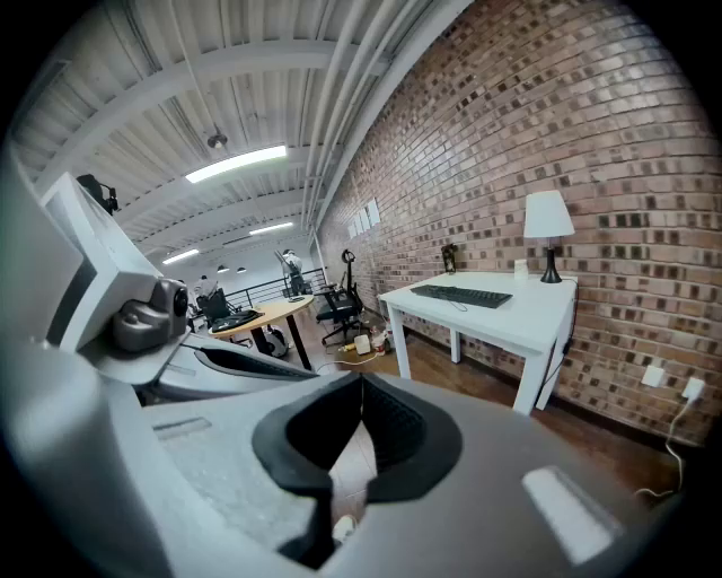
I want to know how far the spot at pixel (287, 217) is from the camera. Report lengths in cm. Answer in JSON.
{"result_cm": 460}
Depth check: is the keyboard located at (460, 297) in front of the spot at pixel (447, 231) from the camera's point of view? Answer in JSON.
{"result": true}
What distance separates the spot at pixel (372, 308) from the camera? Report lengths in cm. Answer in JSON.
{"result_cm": 287}
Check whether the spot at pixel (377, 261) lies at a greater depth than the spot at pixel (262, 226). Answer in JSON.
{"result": false}
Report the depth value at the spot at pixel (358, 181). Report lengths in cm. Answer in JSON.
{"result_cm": 211}
